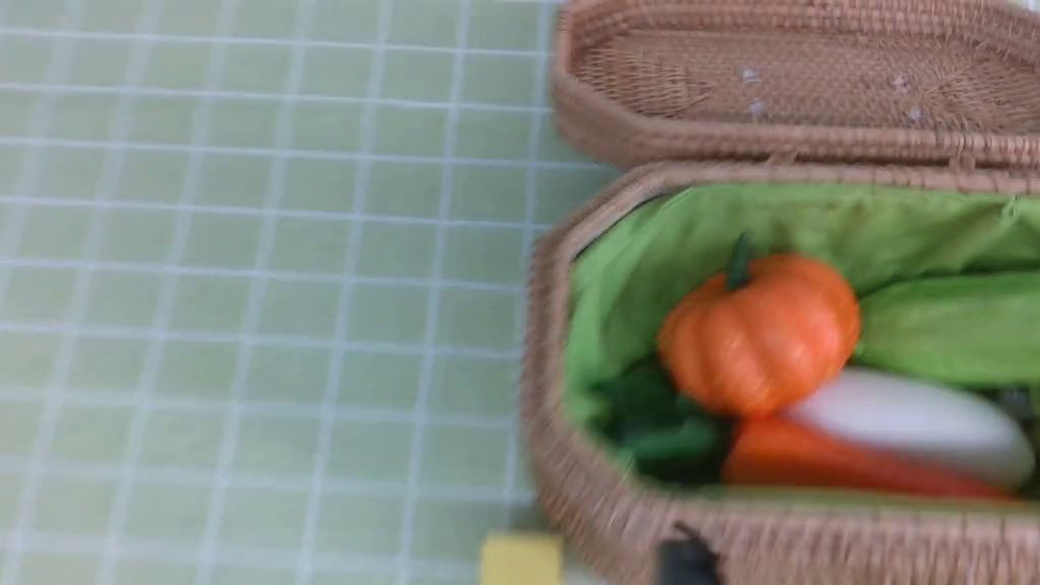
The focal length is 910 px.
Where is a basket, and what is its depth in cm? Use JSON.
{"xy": [718, 92], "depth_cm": 45.1}
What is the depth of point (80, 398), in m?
0.481
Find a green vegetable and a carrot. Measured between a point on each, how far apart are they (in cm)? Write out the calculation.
Green vegetable: at (992, 330), depth ≈ 38.0 cm
Carrot: at (781, 453), depth ≈ 36.8 cm
Offset in the image plane ≈ 10.3 cm
Depth offset = 38.0 − 36.8 = 1.2 cm
Straight-line distance = √(offset in the image plane² + depth offset²) = √(10.3² + 1.2²) = 10.4 cm
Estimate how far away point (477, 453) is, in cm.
45.7
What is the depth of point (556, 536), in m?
0.436
